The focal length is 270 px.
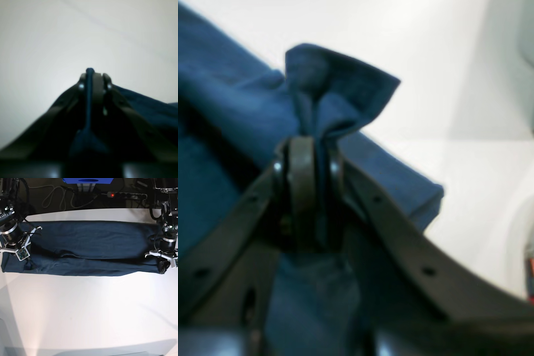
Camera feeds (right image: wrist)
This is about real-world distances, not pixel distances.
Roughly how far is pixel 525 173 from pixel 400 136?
0.652 feet

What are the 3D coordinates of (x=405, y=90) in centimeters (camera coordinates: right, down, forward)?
(5.3, -9.5, 30.7)

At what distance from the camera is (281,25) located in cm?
24.6

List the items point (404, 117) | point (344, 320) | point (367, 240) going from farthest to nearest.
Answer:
point (404, 117) → point (344, 320) → point (367, 240)

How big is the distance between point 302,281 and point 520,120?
1.177ft

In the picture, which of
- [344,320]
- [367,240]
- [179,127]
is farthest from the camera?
[344,320]

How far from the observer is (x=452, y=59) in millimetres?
350

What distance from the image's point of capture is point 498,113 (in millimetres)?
376

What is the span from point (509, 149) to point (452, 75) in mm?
122

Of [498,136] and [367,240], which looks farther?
[498,136]

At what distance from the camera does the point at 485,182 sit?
13.62 inches

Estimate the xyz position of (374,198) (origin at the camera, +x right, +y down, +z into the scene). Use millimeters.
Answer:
(6, 7, 86)

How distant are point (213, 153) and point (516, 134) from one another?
376mm

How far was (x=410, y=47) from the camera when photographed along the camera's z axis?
32.0 cm

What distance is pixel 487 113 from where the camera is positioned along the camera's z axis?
366 mm

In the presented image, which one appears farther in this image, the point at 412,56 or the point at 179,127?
the point at 412,56

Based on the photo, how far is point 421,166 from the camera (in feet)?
0.992

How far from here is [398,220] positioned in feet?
0.249

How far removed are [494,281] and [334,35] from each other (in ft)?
1.048

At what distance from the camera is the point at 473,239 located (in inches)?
12.71

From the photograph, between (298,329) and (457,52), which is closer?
(298,329)

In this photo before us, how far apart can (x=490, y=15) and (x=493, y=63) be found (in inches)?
2.94

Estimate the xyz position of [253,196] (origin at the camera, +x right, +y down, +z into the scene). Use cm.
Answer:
(-3.3, 0.6, 8.3)
